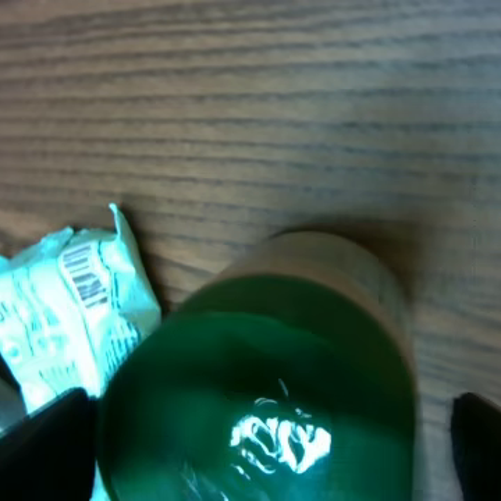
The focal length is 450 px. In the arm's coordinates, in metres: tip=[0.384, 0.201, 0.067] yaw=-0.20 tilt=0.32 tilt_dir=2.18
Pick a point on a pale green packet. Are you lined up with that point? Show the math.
Pale green packet: at (61, 298)
Where the gripper would land: (284, 414)
Offset right in the picture ≈ -0.100 m
Offset up in the picture ≈ 0.000 m
Picture right, in the arm's axes = (cos(yaw), sin(yaw)) = (cos(-0.20), sin(-0.20)) = (0.980, -0.199)
Picture up, in the arm's axes = (-sin(yaw), cos(yaw)) = (0.199, 0.980)
Move = offset right × picture right + offset up × picture up = -0.100 × (0.980, -0.199) + 0.000 × (0.199, 0.980) = (-0.098, 0.020) m
New position = tip + move = (0.384, 0.201) + (-0.098, 0.020) = (0.286, 0.221) m
Distance to move = √((-0.098)² + 0.020²) = 0.100 m
Lined up (within 0.02 m)? 0.100 ≥ 0.02, so no
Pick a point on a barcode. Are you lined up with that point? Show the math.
Barcode: at (77, 256)
Where the gripper would land: (284, 414)
Offset right in the picture ≈ -0.091 m
Offset up in the picture ≈ 0.017 m
Picture right, in the arm's axes = (cos(yaw), sin(yaw)) = (cos(-0.20), sin(-0.20)) = (0.980, -0.199)
Picture up, in the arm's axes = (-sin(yaw), cos(yaw)) = (0.199, 0.980)
Move = offset right × picture right + offset up × picture up = -0.091 × (0.980, -0.199) + 0.017 × (0.199, 0.980) = (-0.086, 0.035) m
New position = tip + move = (0.384, 0.201) + (-0.086, 0.035) = (0.298, 0.236) m
Distance to move = √((-0.086)² + 0.035²) = 0.093 m
Lined up (within 0.02 m)? 0.093 ≥ 0.02, so no
